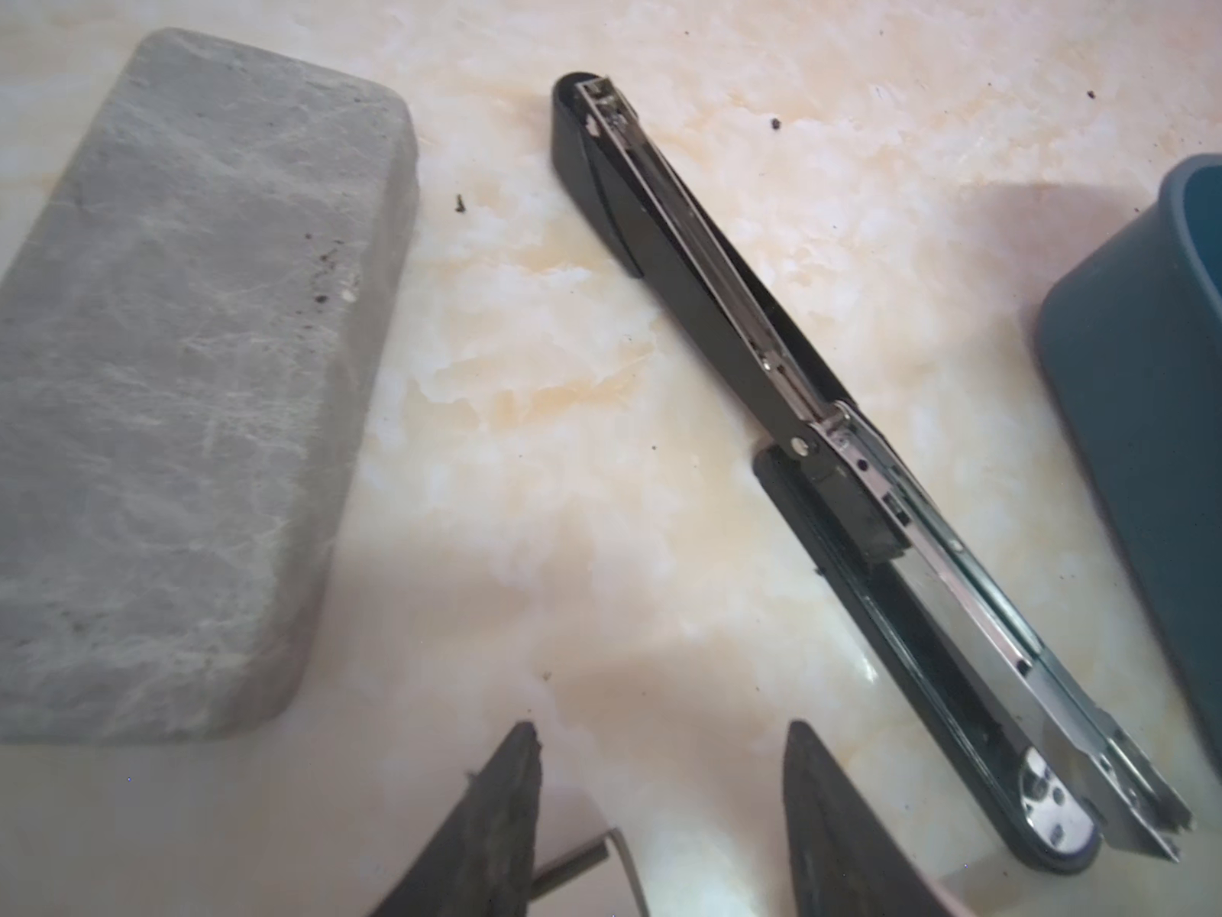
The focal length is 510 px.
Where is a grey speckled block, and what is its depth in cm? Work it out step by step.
Location: (160, 380)
Endpoints: (71, 739), (241, 45)
Span in pixels = sqrt((241 - 71)^2 + (739 - 45)^2) = 715 px
True span ≈ 15.7 cm
Distance = focal length * true span / span in pixels = 510 * 15.7 / 715 = 11.2 cm
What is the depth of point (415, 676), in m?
0.133
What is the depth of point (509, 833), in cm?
7.5
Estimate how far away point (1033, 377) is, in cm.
22.8
